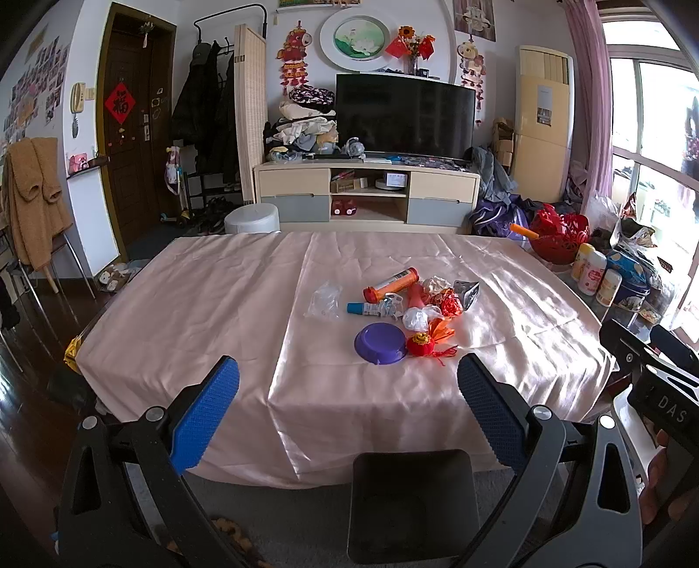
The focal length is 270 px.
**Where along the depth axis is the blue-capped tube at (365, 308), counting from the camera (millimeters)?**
418 mm

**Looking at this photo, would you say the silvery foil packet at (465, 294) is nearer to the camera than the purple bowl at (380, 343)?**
no

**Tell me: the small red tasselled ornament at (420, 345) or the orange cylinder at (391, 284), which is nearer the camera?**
the small red tasselled ornament

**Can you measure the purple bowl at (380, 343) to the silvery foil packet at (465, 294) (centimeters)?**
18.4 cm

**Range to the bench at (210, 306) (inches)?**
16.8 in

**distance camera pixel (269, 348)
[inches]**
13.8 in

